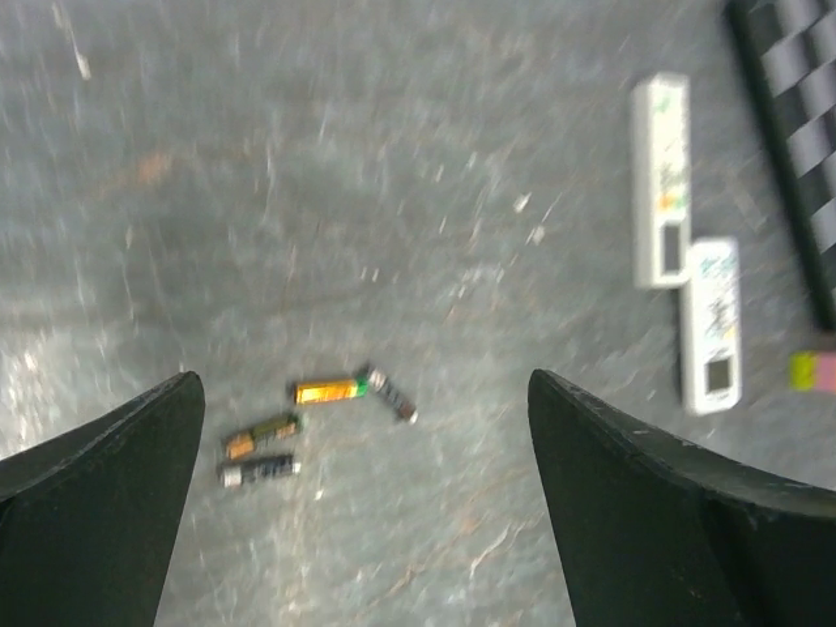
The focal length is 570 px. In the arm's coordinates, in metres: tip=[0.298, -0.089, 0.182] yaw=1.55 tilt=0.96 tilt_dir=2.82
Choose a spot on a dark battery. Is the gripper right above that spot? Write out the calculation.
Dark battery: at (252, 470)
Spot straight below the gripper: (242, 356)
Gap right in the image ≈ 0.005 m
Gap up in the image ≈ -0.062 m
Image right, in the arm's axes = (cos(yaw), sin(yaw)) = (cos(1.55), sin(1.55)) = (0.021, 1.000)
Image up, in the arm's axes = (-sin(yaw), cos(yaw)) = (-1.000, 0.021)
Move = gap right × image right + gap up × image up = 0.005 × (0.021, 1.000) + (-0.062) × (-1.000, 0.021) = (0.062, 0.004) m
Goal = tip + move = (0.298, -0.089) + (0.062, 0.004) = (0.360, -0.085) m
Length of the move = √(0.062² + 0.004²) = 0.062 m
Lined up (within 0.02 m)? 0.062 ≥ 0.02, so no
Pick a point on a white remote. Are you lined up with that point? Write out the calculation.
White remote: at (709, 293)
Spot straight below the gripper: (242, 356)
Gap right in the image ≈ 0.343 m
Gap up in the image ≈ 0.039 m
Image right, in the arm's axes = (cos(yaw), sin(yaw)) = (cos(1.55), sin(1.55)) = (0.021, 1.000)
Image up, in the arm's axes = (-sin(yaw), cos(yaw)) = (-1.000, 0.021)
Move = gap right × image right + gap up × image up = 0.343 × (0.021, 1.000) + 0.039 × (-1.000, 0.021) = (-0.032, 0.344) m
Goal = tip + move = (0.298, -0.089) + (-0.032, 0.344) = (0.266, 0.255) m
Length of the move = √((-0.032)² + 0.344²) = 0.345 m
Lined up (within 0.02 m)? 0.345 ≥ 0.02, so no
